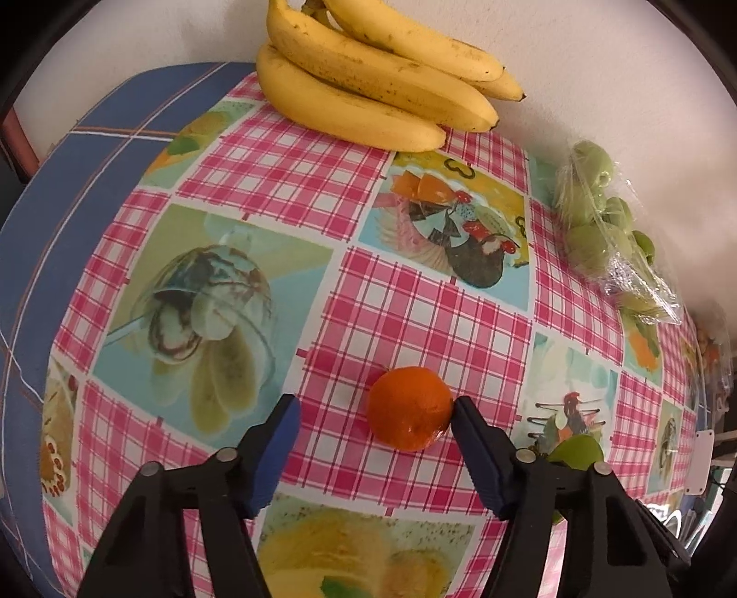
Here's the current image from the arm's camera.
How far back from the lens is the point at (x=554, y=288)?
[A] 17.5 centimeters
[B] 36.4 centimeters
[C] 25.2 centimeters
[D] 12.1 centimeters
[A]
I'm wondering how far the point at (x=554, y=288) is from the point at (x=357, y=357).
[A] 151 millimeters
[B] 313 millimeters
[A]
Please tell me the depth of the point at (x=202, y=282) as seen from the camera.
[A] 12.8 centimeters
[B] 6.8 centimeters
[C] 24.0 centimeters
[A]
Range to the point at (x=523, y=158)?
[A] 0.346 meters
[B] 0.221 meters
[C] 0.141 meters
[B]
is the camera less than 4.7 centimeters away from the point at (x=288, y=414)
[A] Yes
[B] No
[B]
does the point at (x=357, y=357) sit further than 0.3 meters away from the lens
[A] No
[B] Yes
[A]
